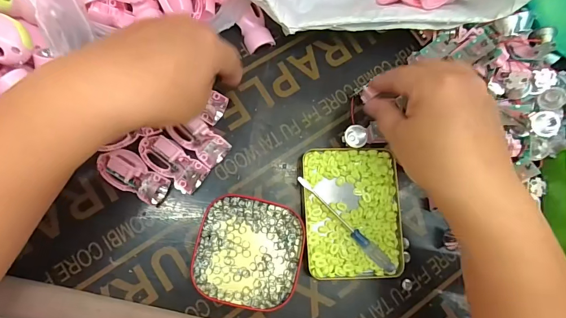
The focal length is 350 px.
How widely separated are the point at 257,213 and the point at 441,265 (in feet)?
0.642

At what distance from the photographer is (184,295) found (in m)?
0.322

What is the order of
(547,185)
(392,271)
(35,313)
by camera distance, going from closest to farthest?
1. (35,313)
2. (392,271)
3. (547,185)

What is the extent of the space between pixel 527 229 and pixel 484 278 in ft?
0.150

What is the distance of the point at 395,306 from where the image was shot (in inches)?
13.86

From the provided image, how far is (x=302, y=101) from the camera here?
377mm

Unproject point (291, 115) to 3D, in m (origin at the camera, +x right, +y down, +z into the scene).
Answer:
(0.008, -0.046, 0.372)

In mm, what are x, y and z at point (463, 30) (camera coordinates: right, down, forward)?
(184, -133, 375)

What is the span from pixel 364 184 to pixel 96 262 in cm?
26.9

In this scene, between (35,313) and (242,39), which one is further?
(242,39)

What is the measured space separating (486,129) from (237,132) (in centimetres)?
21.5

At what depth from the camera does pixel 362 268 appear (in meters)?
0.348

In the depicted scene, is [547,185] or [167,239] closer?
[167,239]

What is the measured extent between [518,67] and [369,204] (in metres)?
0.197

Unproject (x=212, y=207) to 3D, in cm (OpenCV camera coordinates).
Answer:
(-6.9, 4.7, 33.6)

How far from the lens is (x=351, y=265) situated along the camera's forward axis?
34.7 cm

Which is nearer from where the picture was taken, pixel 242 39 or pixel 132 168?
pixel 132 168

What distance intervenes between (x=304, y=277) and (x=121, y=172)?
0.656 ft

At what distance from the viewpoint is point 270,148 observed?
0.361m

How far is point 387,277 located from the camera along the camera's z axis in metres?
0.348

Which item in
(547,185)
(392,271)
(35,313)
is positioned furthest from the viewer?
(547,185)

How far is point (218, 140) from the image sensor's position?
0.337 meters

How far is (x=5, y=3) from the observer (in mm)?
267
